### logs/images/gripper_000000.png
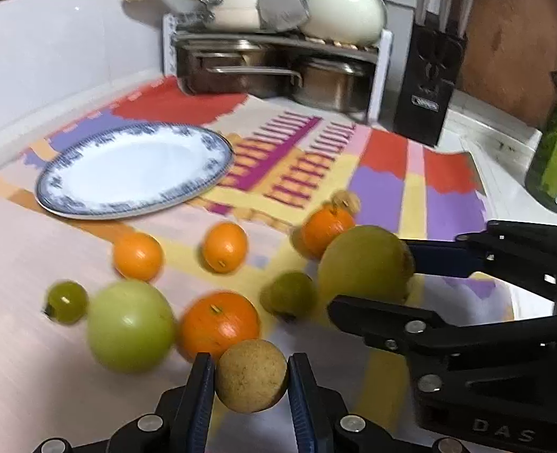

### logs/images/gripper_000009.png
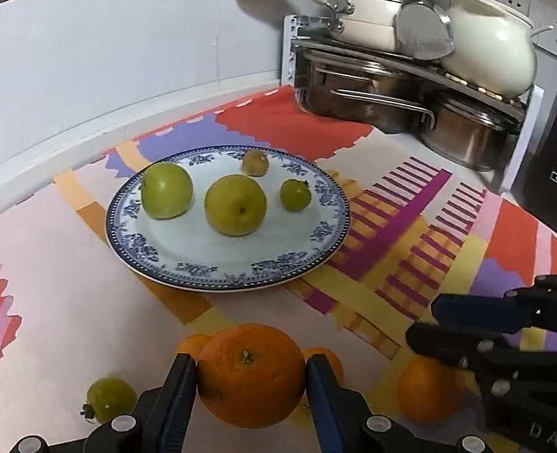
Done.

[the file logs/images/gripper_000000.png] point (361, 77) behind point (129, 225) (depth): 272 mm.
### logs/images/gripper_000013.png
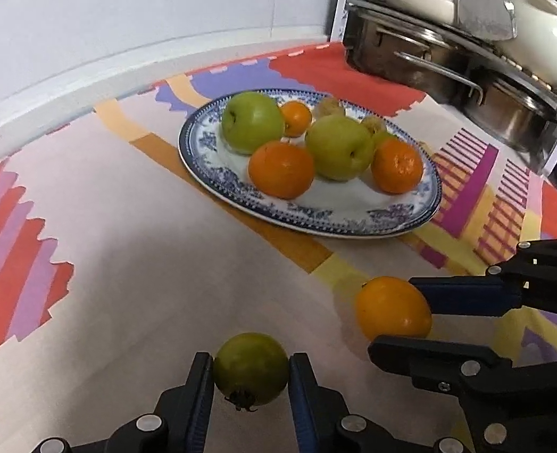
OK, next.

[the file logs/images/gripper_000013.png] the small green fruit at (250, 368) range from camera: 104 mm.
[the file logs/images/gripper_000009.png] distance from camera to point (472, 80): 349 mm.
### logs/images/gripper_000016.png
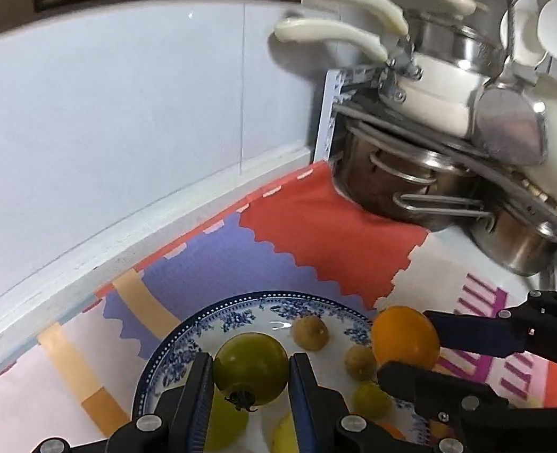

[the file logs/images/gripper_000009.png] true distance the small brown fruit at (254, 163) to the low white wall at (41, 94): 262 mm.
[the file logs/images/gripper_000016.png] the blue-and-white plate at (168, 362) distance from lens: 220 mm.
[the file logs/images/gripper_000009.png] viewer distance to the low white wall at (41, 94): 278 mm.
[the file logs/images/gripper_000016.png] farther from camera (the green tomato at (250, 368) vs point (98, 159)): Point (98, 159).
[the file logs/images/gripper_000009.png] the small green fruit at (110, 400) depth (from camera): 134 mm.
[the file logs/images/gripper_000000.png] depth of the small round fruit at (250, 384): 100 mm.
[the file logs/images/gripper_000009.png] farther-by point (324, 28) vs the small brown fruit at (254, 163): 186 mm.
